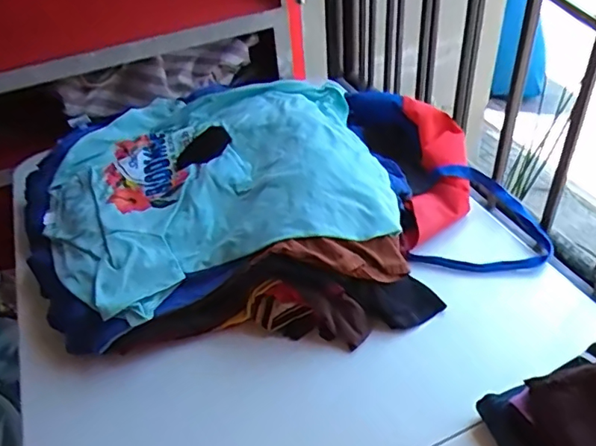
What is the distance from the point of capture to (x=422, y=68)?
1011mm

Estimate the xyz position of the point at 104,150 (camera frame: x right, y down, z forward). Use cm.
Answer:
(-33.7, -12.7, 92.1)

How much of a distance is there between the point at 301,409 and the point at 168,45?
78.2 cm

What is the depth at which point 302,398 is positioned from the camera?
2.470ft

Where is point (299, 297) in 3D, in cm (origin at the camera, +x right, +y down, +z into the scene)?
(0.2, 9.9, 70.6)

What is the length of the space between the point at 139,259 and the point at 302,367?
10.64 inches

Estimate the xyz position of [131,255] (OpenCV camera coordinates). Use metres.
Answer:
(-0.222, 0.043, 0.707)

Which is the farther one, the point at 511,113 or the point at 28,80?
the point at 28,80

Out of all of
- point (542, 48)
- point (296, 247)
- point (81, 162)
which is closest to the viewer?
point (296, 247)

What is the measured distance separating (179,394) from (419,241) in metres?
0.427

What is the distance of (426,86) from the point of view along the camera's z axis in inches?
41.14

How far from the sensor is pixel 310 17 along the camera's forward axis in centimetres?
174.0

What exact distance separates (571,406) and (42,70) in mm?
1133

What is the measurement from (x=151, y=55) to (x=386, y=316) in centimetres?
80.5

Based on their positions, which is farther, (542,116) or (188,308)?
(542,116)

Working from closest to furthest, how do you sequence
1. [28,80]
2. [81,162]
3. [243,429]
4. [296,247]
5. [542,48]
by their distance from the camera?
[296,247]
[243,429]
[81,162]
[28,80]
[542,48]

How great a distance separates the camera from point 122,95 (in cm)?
120.2

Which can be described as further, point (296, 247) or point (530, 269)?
point (530, 269)

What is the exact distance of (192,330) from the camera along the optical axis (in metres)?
0.735

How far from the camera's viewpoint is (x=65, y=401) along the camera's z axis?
779mm

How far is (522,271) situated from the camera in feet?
2.583

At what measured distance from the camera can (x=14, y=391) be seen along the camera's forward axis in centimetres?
88.1

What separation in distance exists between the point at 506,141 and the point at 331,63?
0.579 m
